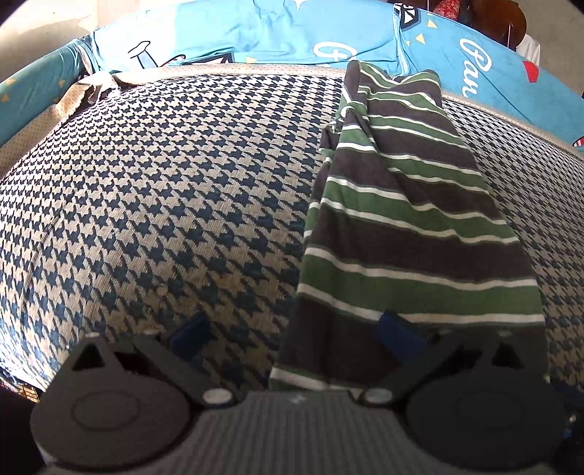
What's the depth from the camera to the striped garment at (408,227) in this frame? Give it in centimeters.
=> Roughly 18.7 cm
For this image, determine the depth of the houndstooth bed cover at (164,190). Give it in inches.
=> Roughly 8.6 in
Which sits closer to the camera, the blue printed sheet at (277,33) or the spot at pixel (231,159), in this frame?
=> The spot at pixel (231,159)
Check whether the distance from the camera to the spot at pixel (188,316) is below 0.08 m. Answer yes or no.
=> No
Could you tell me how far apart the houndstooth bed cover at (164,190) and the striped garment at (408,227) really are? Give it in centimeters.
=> Roughly 20.5 cm
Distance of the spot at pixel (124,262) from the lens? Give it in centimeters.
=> Roughly 16.9 cm
